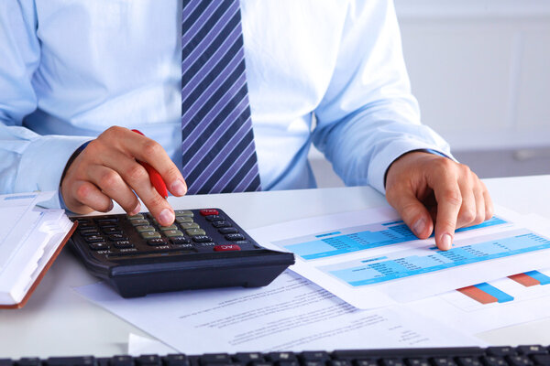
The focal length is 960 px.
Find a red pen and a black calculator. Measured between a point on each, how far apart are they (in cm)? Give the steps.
Red pen: at (154, 176), depth ≈ 78.4 cm
Black calculator: at (173, 252), depth ≈ 72.7 cm
Offset in the image plane ≈ 6.2 cm
Depth offset = 78.4 - 72.7 = 5.7 cm
Total distance = √(offset in the image plane² + depth offset²) = √(6.2² + 5.7²) = 8.4 cm
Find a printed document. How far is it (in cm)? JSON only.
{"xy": [272, 320], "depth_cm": 68.1}
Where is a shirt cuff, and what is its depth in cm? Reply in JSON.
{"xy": [393, 156], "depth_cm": 96.6}
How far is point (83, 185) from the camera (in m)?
0.81
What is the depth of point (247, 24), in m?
1.04
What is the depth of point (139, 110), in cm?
102.2
